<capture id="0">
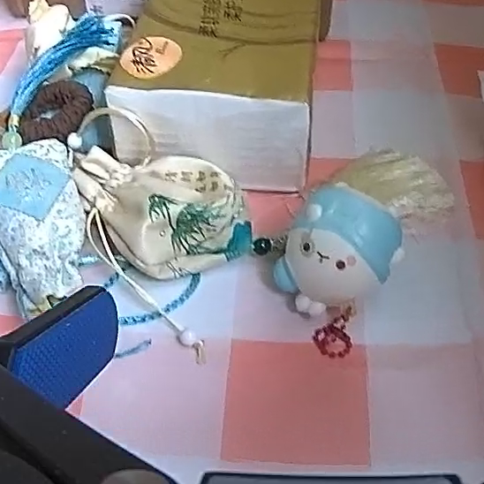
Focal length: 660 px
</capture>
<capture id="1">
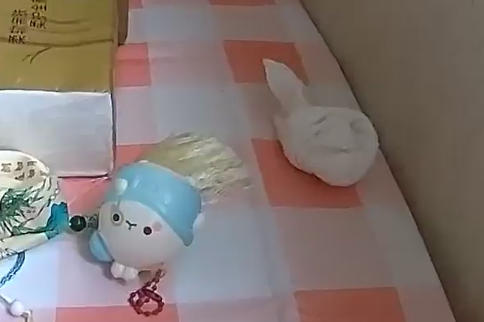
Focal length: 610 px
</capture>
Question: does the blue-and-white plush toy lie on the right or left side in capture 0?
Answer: right

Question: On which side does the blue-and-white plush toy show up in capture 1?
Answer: left

